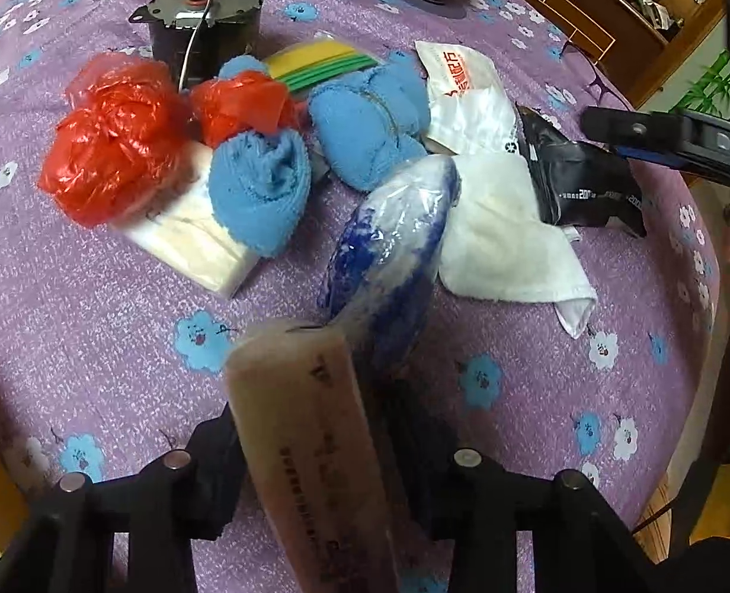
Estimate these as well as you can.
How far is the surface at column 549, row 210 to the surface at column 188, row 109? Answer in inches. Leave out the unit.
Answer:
6.5
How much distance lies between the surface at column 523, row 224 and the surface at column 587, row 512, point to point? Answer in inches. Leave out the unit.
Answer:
4.7
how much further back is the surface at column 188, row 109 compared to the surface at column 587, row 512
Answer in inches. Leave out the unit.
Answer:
2.0
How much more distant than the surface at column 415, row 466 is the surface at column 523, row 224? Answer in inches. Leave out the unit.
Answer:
2.8
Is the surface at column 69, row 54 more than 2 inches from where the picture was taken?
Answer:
yes
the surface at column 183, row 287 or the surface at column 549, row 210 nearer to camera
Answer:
surface at column 183, row 287
